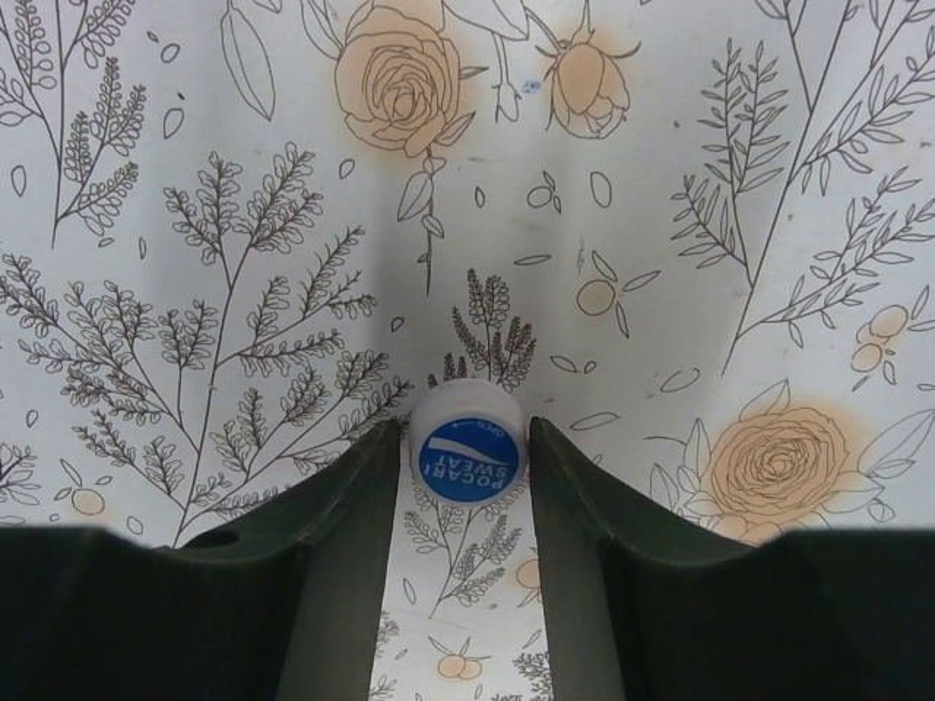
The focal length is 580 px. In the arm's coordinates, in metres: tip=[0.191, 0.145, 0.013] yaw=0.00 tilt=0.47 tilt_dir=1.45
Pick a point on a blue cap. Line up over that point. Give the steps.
Blue cap: at (465, 449)
Spot straight below the gripper: (462, 430)
Gap right in the image ≈ 0.000 m
Gap up in the image ≈ 0.003 m
Image right, in the arm's axes = (cos(yaw), sin(yaw)) = (cos(0.00), sin(0.00)) = (1.000, 0.000)
Image up, in the arm's axes = (-sin(yaw), cos(yaw)) = (0.000, 1.000)
Move = gap right × image right + gap up × image up = 0.000 × (1.000, 0.000) + 0.003 × (0.000, 1.000) = (0.000, 0.003) m
Target = tip + move = (0.191, 0.145) + (0.000, 0.003) = (0.191, 0.148) m
Distance to move = √(0.000² + 0.003²) = 0.003 m
Lined up already (within 0.02 m)? 0.003 < 0.02, so yes
